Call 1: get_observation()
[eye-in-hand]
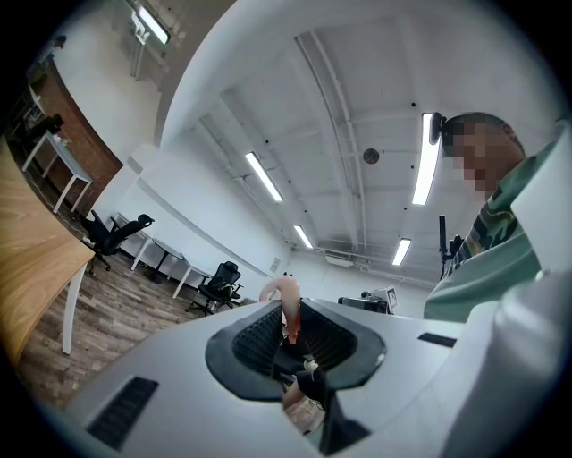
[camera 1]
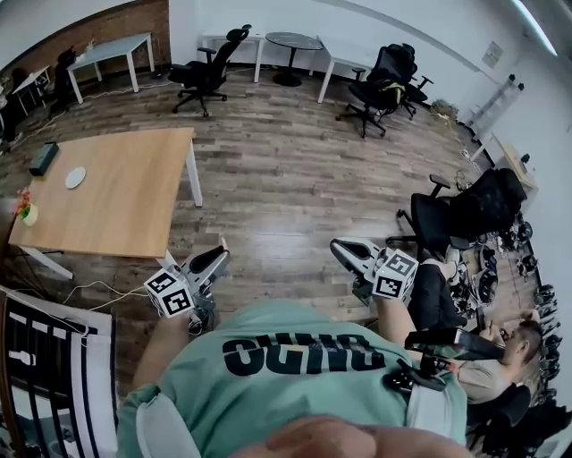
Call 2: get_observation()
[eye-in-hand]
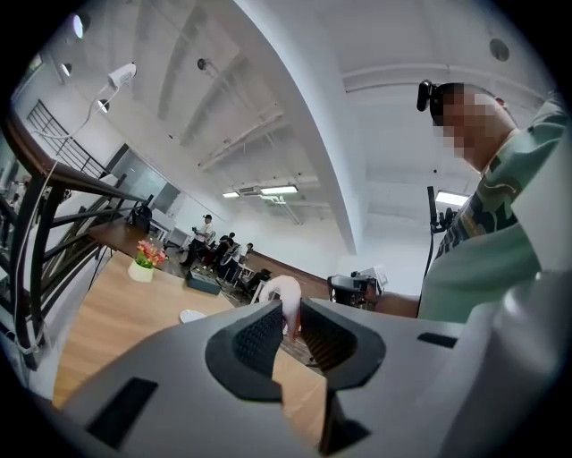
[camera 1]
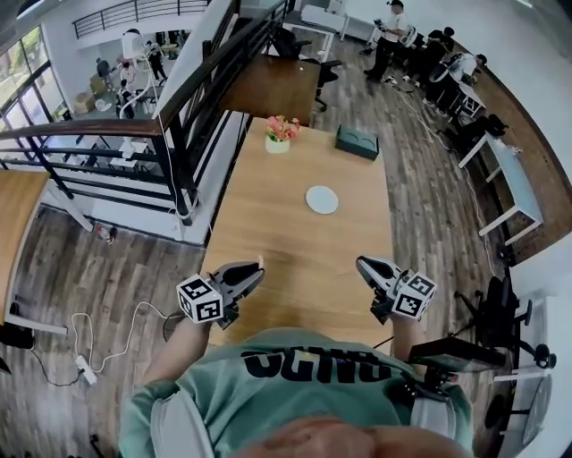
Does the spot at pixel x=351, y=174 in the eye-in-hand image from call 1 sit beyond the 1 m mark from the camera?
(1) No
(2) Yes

(2) Yes

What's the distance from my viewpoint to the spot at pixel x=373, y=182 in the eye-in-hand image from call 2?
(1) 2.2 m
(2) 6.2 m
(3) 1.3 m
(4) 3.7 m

(1) 2.2 m

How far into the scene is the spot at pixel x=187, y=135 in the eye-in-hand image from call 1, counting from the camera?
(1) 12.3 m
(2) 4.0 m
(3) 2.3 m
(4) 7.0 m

(3) 2.3 m

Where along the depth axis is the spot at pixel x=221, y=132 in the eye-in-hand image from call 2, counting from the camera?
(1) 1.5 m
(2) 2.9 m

(2) 2.9 m

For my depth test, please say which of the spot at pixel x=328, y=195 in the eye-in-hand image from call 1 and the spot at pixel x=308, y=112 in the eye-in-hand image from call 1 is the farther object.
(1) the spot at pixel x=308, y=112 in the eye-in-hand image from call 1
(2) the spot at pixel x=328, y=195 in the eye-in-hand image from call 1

(2) the spot at pixel x=328, y=195 in the eye-in-hand image from call 1

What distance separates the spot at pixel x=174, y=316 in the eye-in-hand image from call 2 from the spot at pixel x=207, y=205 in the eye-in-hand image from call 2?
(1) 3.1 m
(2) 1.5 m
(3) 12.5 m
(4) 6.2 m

(4) 6.2 m

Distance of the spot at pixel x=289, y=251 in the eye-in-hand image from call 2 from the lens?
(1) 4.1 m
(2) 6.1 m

(1) 4.1 m

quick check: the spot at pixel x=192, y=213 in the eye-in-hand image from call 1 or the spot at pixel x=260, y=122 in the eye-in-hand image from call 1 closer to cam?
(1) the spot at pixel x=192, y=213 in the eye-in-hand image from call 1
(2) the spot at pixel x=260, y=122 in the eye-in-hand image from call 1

(2) the spot at pixel x=260, y=122 in the eye-in-hand image from call 1

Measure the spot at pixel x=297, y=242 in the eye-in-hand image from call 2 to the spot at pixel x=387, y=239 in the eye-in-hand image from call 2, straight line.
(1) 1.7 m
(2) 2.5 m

(2) 2.5 m

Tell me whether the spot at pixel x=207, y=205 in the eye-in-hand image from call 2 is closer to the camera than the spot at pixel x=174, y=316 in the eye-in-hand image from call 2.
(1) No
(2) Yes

(1) No

